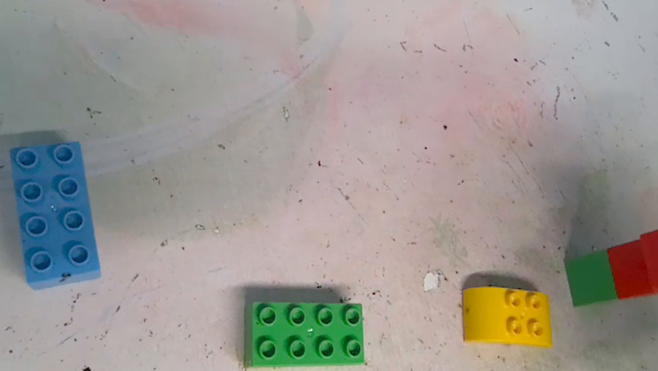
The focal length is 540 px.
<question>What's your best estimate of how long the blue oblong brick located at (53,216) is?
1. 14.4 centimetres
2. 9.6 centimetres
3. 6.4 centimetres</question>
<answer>3</answer>
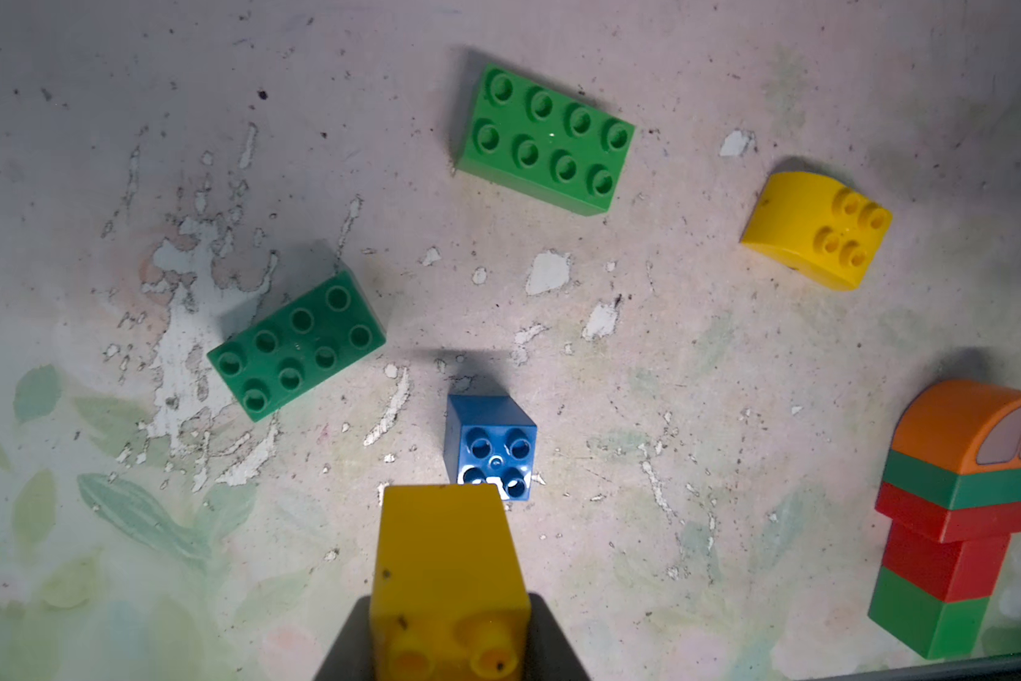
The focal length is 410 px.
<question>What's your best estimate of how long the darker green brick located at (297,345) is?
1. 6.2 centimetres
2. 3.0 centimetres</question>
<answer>1</answer>
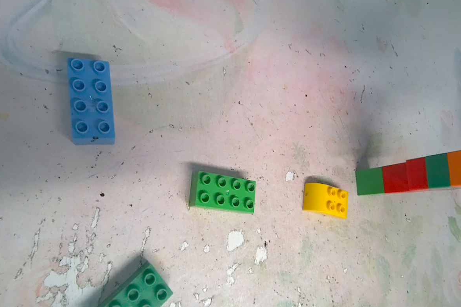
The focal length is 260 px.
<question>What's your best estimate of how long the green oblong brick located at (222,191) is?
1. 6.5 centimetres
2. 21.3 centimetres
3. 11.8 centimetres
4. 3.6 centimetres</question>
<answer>1</answer>
